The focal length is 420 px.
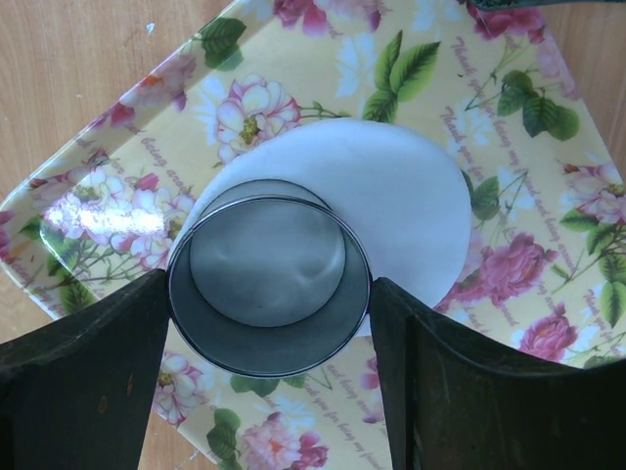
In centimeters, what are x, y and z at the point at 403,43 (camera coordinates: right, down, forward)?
(3.4, -7.3, 16.2)

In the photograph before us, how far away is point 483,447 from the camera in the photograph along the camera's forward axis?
0.07 m

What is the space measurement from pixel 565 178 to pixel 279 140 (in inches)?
5.06

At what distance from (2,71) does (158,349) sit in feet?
0.38

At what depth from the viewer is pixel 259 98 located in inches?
6.28

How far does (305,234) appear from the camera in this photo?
0.566ft

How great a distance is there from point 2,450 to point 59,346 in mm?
22

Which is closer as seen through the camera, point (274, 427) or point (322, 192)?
point (322, 192)

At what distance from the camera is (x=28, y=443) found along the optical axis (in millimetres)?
64

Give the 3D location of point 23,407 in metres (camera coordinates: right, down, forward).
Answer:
(-0.045, 0.027, 0.062)

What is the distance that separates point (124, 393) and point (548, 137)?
0.19 meters

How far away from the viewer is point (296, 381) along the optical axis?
0.648 feet

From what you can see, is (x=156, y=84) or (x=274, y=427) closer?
(x=156, y=84)

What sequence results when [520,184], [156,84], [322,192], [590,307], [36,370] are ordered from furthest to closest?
[590,307], [520,184], [322,192], [156,84], [36,370]

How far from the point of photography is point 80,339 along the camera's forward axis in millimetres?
82

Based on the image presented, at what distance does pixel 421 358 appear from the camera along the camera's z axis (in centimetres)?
9.5

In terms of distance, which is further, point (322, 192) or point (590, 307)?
point (590, 307)

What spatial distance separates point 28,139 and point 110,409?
11.5 centimetres

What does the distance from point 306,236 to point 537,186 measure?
0.343ft

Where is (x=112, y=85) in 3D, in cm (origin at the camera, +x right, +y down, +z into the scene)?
(-7.5, -5.6, 15.2)

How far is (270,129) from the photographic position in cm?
16.3

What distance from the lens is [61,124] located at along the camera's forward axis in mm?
153

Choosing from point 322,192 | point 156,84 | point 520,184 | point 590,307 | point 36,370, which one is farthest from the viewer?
point 590,307
